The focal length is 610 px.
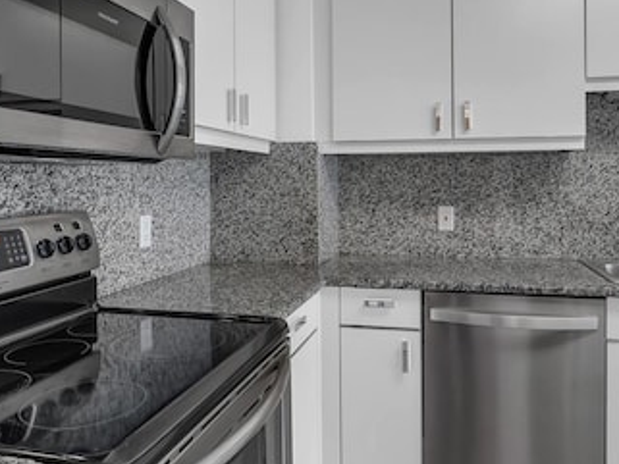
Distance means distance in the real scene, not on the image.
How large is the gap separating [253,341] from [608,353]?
1310 mm

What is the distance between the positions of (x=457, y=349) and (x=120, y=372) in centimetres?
132

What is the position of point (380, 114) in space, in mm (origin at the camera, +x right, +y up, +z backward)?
(292, 480, -2467)

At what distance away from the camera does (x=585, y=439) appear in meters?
2.06

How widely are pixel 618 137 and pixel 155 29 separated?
2.01 meters

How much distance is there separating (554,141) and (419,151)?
0.52 meters

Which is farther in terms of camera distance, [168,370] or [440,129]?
[440,129]

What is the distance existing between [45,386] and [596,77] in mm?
2097

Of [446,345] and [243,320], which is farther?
[446,345]

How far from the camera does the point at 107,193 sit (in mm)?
1875

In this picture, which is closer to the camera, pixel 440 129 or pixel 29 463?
pixel 29 463

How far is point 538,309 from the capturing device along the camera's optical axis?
6.74ft

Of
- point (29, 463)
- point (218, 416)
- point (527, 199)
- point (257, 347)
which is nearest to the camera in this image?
point (29, 463)

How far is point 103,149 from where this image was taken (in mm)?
1141

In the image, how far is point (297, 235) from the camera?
255 cm

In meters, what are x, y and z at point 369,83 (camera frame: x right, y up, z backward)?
(0.25, 0.61, -2.47)

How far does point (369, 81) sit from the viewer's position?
247cm

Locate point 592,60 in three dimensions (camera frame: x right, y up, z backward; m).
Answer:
(1.06, 0.64, -2.24)

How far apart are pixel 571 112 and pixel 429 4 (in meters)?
0.69

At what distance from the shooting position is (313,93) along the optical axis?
2.51m

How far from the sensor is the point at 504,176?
2.63m

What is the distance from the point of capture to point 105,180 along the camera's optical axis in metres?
1.87

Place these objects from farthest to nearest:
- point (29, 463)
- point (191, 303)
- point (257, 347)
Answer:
point (191, 303)
point (257, 347)
point (29, 463)
